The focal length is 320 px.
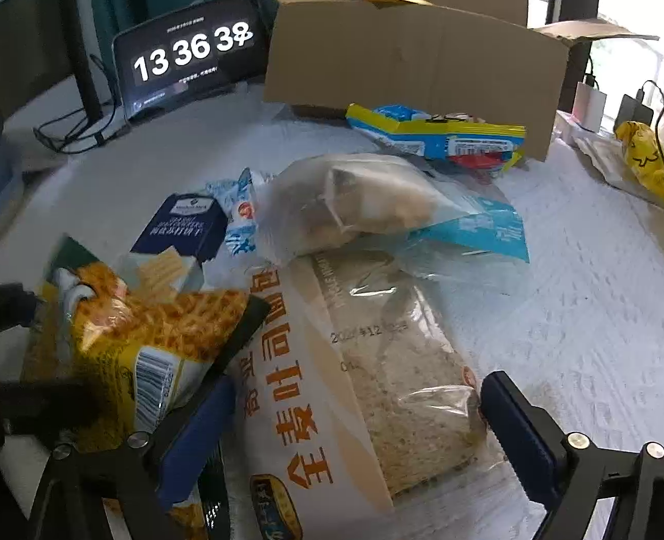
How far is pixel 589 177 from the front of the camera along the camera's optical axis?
0.234 meters

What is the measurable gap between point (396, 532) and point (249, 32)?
0.582 metres

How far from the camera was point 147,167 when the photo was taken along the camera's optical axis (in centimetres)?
27.0

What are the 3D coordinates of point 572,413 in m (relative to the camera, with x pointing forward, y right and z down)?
(0.101, 0.109, 0.065)

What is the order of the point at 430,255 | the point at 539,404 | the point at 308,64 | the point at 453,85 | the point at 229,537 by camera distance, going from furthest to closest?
1. the point at 308,64
2. the point at 453,85
3. the point at 430,255
4. the point at 539,404
5. the point at 229,537

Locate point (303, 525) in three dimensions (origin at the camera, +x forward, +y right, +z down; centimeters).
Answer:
(7.3, -1.1, 7.8)

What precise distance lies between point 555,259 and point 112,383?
0.236 m

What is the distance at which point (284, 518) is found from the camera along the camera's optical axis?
0.075 meters

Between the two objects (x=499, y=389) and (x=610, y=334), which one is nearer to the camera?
(x=499, y=389)

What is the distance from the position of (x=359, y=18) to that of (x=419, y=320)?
25.2 centimetres

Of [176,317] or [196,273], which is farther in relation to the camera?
[196,273]

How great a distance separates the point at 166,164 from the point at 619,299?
390mm

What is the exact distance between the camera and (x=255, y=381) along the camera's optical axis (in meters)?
0.103

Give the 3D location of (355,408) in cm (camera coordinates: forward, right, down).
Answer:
(9.5, 0.7, 4.5)

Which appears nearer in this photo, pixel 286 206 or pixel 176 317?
pixel 176 317

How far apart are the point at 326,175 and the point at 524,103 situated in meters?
0.188

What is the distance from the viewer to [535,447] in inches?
2.45

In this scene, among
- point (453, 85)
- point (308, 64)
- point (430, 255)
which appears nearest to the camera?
point (430, 255)

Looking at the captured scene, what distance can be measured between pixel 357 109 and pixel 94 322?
0.572 ft

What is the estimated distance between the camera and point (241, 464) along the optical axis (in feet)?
0.329

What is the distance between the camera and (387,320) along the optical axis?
0.117 metres

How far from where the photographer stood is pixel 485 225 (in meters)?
0.141

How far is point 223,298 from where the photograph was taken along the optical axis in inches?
4.51
